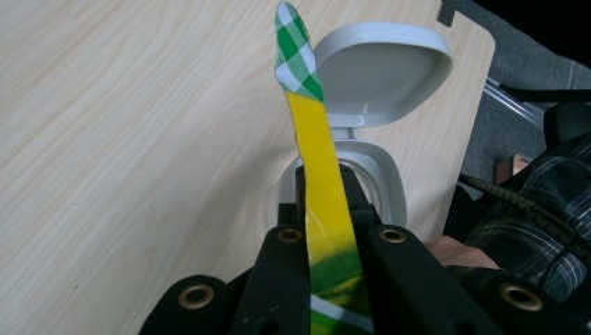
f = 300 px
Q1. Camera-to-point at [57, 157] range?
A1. 24.9 centimetres

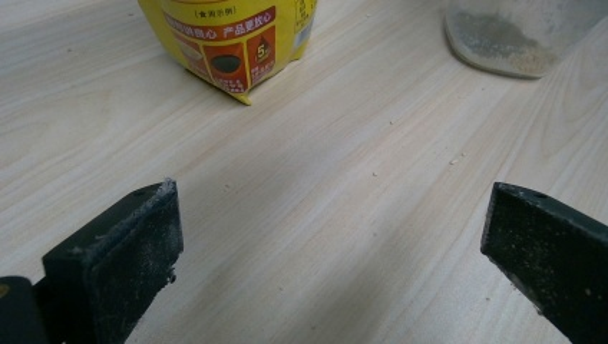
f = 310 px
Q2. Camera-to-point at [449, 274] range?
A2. 13.1 centimetres

